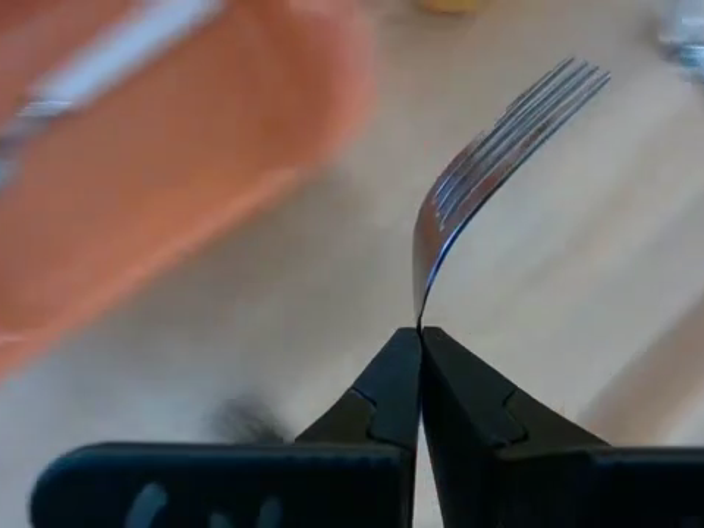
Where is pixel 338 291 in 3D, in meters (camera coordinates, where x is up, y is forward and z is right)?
(-0.013, 0.224, -0.006)

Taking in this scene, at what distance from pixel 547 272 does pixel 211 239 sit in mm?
164

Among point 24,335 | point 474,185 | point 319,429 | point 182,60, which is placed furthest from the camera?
point 182,60

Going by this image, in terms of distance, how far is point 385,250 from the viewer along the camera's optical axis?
0.746 feet

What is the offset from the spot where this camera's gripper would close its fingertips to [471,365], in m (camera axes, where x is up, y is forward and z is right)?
(0.002, -0.027, 0.004)

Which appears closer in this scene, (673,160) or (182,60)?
(182,60)

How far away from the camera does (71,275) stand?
207mm

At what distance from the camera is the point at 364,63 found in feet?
0.755

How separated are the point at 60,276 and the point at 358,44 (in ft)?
0.557

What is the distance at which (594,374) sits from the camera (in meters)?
0.236

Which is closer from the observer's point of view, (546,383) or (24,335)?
(24,335)

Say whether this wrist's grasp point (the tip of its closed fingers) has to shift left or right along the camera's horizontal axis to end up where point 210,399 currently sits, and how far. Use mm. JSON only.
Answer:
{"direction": "left", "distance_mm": 80}

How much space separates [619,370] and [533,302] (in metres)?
0.060

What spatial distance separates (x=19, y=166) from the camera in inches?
8.14

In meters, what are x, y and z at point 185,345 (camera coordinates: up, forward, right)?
(-0.036, 0.216, -0.074)

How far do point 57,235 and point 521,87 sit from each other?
0.227m

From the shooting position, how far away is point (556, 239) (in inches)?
9.32

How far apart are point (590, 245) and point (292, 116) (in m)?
0.163

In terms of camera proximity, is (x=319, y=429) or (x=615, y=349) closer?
(x=319, y=429)

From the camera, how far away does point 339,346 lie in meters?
0.223

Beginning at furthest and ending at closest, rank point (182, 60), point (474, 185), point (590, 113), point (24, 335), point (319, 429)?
point (590, 113)
point (182, 60)
point (24, 335)
point (474, 185)
point (319, 429)

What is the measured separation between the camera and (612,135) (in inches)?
9.55

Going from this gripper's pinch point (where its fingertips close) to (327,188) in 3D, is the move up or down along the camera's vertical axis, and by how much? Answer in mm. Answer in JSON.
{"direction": "up", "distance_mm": 56}

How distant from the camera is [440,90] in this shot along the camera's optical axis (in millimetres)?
234

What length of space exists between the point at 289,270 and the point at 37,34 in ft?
0.477

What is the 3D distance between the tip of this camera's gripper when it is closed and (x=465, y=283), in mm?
129

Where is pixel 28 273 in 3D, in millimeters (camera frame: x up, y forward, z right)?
(-4, 205, -135)
